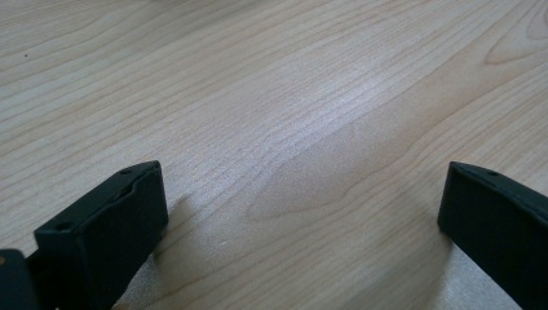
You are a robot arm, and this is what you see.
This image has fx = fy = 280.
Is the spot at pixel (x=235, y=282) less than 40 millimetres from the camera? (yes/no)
No
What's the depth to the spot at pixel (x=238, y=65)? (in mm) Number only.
128
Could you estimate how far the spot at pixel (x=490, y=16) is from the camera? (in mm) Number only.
143
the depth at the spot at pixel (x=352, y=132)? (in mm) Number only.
112
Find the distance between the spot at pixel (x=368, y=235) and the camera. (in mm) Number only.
94
